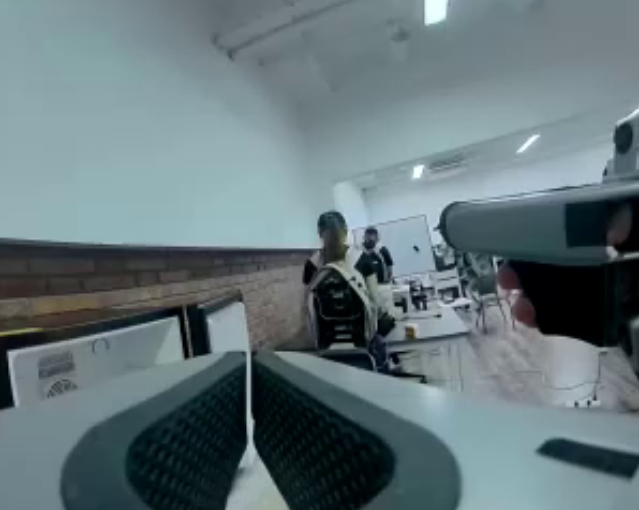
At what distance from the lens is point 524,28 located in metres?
2.42

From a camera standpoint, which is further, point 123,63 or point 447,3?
point 447,3

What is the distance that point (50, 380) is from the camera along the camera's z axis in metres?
0.36

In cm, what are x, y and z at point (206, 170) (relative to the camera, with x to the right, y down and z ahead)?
(-49.6, -37.4, 134.4)

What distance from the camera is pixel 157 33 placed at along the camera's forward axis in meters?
1.07

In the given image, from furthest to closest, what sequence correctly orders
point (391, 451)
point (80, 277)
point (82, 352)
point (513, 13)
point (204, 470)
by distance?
point (513, 13) > point (80, 277) > point (82, 352) > point (204, 470) > point (391, 451)

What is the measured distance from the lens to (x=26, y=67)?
513mm

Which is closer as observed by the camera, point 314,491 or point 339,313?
point 314,491

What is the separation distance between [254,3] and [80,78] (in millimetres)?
1583

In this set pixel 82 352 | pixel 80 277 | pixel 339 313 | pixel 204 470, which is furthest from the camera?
pixel 339 313

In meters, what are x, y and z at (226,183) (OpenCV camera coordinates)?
(-0.452, -0.349, 1.508)

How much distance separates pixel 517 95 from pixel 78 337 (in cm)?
340.6

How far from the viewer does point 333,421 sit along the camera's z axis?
79 millimetres

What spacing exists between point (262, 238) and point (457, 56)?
2517 millimetres

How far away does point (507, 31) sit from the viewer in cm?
246.5

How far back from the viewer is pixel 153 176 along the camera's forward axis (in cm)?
99.0

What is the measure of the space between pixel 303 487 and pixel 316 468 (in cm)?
1.1

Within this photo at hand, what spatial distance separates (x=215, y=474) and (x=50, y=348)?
0.44m

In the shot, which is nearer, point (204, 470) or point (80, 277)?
point (204, 470)

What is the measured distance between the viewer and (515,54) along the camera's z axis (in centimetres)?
248.6

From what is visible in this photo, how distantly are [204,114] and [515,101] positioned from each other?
2698mm

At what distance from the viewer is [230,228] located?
1.49 meters

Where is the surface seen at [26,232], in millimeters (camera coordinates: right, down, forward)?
(-638, -25, 536)
